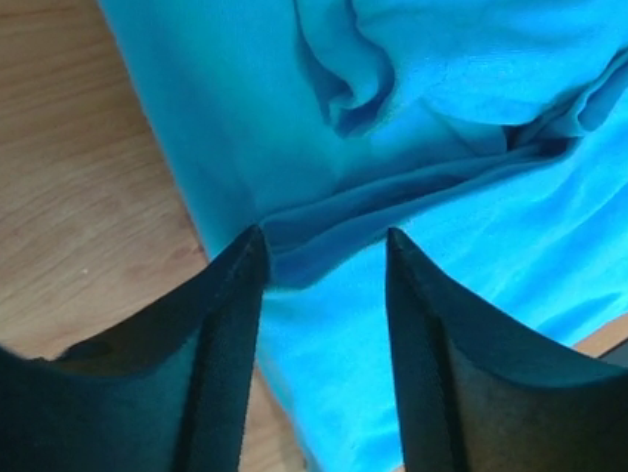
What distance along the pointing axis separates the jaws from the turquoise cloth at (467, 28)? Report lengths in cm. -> 2.4 centimeters.
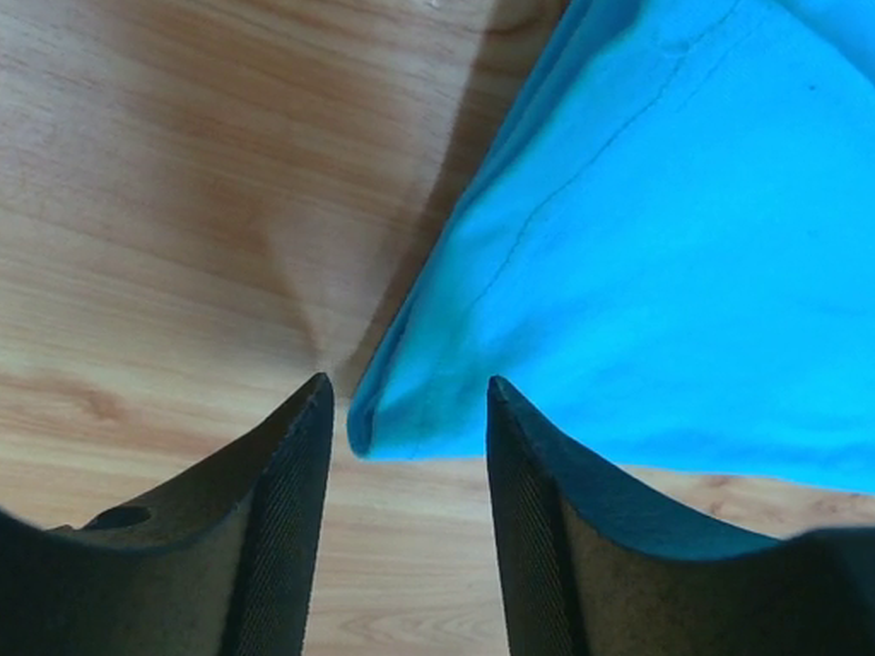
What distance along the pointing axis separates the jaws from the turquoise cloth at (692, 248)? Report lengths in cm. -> 3.0 centimeters.
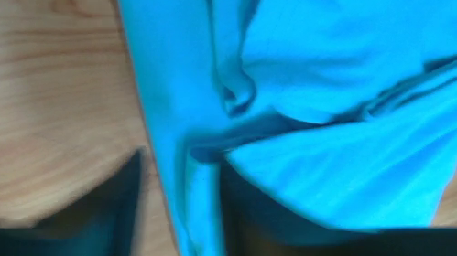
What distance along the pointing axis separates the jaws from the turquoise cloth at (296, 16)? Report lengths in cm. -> 4.6 centimeters.
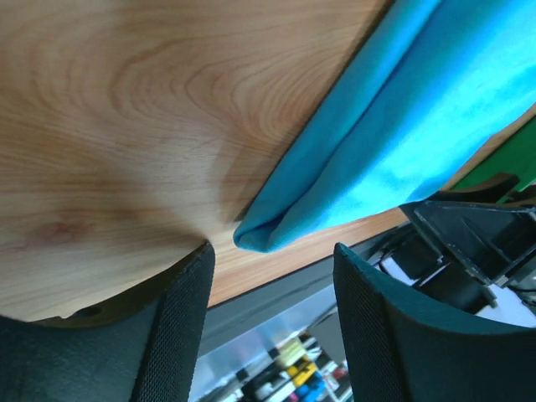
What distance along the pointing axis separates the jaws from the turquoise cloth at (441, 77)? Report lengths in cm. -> 1.2 centimeters.
